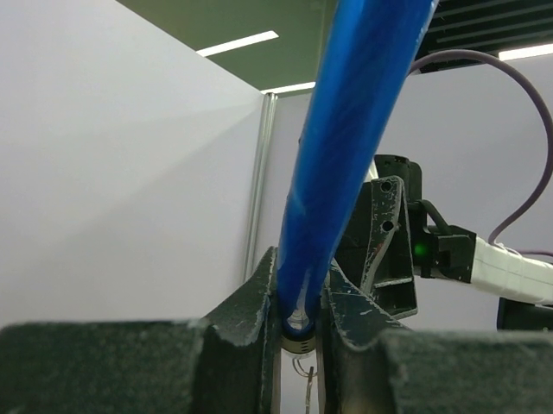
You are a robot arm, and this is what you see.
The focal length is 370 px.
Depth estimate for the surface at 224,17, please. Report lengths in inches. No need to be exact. Maybe 93 inches.
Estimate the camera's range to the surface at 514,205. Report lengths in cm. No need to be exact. Roughly 78 centimetres.
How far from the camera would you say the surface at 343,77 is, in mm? Estimated at 63 millimetres.
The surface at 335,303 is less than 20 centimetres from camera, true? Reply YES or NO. YES
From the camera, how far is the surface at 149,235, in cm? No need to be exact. Somewhere near 93 centimetres.
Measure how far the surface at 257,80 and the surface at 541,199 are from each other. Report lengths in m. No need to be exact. My estimate is 2.14 metres.
